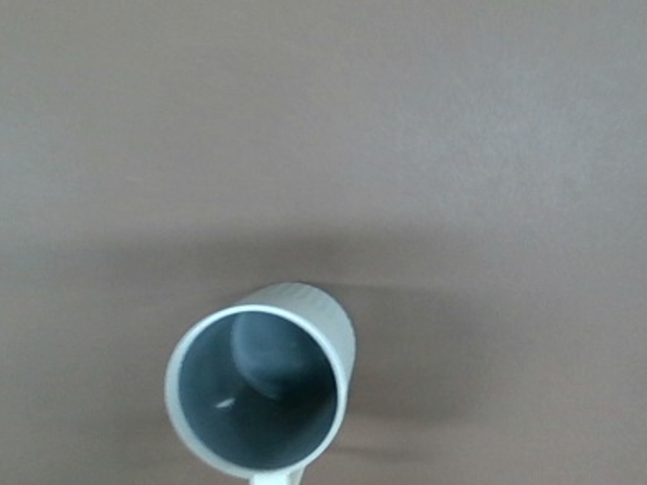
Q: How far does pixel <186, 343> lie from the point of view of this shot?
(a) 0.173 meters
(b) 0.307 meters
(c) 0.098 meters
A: b
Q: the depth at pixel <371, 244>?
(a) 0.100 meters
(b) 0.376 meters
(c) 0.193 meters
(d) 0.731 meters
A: b
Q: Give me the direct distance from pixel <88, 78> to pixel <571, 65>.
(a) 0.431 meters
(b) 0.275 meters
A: b
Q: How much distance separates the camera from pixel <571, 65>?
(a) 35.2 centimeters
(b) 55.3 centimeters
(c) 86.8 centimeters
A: a
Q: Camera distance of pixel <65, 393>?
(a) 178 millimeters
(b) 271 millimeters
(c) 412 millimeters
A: c
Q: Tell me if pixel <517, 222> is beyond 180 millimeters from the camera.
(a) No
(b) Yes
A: b
